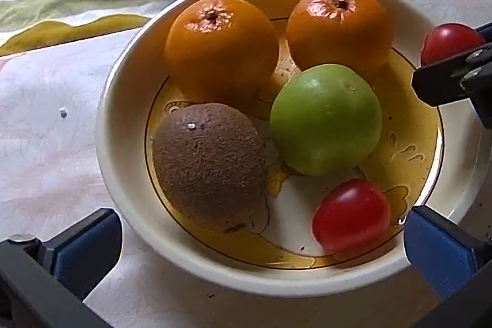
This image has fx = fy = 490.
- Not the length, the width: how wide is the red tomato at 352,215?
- 1.4 inches.
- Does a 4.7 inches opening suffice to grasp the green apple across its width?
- Yep.
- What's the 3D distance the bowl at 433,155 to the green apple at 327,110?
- 2.8 inches.
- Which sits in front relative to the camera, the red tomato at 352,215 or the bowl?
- The red tomato.
